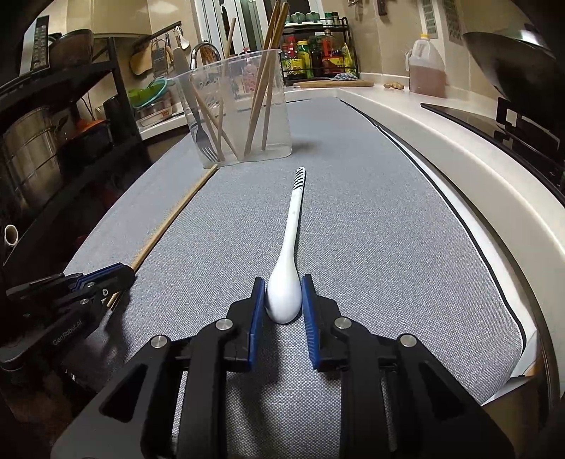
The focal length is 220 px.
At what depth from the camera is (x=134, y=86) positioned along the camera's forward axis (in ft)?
3.12

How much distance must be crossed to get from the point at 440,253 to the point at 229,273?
0.505 feet

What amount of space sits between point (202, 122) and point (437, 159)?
302 mm

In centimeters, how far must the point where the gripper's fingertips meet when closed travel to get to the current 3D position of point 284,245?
3.3

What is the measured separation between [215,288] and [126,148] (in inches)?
33.98

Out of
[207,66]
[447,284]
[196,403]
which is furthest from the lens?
[207,66]

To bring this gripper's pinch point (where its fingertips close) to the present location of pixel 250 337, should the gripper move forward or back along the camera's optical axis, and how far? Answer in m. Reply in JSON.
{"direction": "back", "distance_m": 0.056}

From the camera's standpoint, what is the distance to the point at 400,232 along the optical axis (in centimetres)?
14.9

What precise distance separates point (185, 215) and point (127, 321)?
12.7cm

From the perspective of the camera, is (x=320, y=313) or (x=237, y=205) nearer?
(x=320, y=313)

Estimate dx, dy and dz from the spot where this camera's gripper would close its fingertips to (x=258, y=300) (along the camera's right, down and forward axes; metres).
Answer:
(-0.012, -0.004, -0.033)

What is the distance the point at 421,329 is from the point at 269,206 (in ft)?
0.52

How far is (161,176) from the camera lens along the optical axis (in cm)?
33.3

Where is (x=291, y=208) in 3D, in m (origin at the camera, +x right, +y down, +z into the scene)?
(0.008, -0.020, 0.187)

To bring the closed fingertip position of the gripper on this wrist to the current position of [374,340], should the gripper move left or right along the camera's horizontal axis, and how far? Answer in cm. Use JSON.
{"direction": "right", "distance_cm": 3.3}

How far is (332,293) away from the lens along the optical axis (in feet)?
0.40

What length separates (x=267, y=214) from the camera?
0.634ft

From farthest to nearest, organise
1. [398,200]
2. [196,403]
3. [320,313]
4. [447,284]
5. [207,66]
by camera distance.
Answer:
[207,66]
[398,200]
[447,284]
[320,313]
[196,403]

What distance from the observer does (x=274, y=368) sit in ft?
0.31

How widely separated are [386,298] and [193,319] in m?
0.12

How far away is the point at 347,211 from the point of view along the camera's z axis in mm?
178

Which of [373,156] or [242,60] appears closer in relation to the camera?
[242,60]

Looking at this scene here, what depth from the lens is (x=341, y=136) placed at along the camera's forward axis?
321 millimetres

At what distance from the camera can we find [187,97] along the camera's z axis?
235 mm

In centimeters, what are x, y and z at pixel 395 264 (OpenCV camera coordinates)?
(7.5, 2.2, 12.9)

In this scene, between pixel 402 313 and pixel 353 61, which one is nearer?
pixel 402 313

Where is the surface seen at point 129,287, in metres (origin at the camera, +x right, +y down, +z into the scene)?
(-0.131, 0.049, 0.147)
